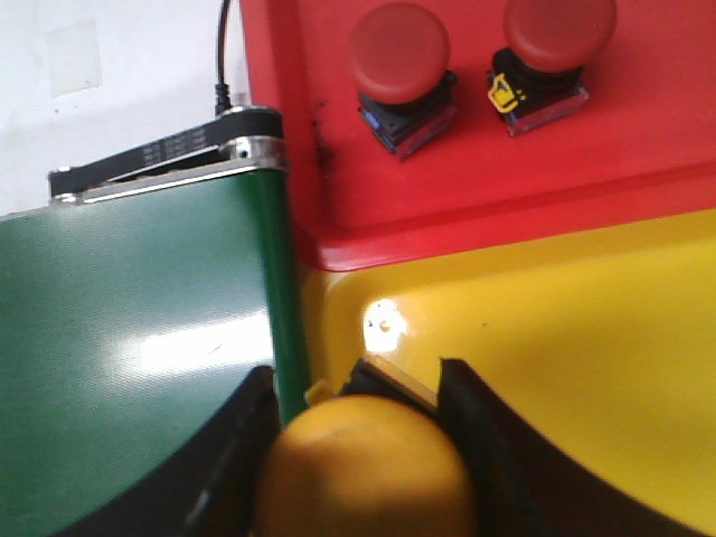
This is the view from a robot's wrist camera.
Estimate how far from the lens the point at (55, 298) is. -> 0.222 metres.
How far from the camera would you say the point at (565, 495) is? -> 0.068 metres.
which is nearer, the point at (312, 24) or the point at (544, 232) -> The point at (544, 232).
Looking at this photo, what's the depth of the point at (568, 82)? -> 0.230 metres.
